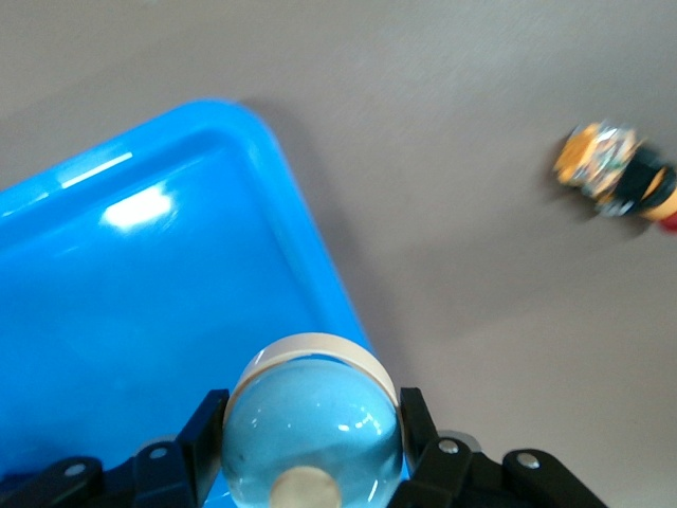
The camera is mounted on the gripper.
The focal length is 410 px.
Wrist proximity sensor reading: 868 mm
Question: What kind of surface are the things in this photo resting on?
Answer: They are resting on a plain, smooth grey surface.

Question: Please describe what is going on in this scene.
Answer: A black gripper holds a rounded, shiny light blue object with a cream rim beside the corner of a glossy blue plastic tray. Off to the right, a blurry item with orange, black and clear shiny parts lies by itself.

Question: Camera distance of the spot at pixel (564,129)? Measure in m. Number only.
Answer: 0.239

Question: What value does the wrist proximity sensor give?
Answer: 868 mm

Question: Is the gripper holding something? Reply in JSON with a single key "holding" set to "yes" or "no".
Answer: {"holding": "yes"}

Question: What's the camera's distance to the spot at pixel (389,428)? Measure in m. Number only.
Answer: 0.125

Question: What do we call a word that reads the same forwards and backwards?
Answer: It is called a palindrome.

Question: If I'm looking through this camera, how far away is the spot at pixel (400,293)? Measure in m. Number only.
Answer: 0.262

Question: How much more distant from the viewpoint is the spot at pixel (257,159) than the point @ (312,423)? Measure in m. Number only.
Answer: 0.096

